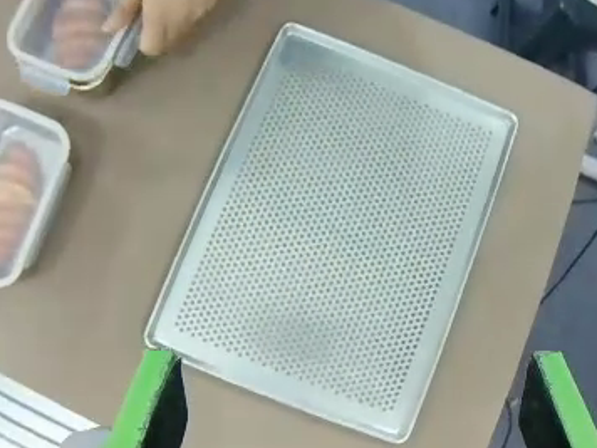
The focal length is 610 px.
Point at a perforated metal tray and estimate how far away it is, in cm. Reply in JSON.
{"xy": [347, 229], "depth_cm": 67.4}
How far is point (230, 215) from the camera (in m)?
0.662
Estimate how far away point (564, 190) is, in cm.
71.4
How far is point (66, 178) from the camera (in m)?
0.624
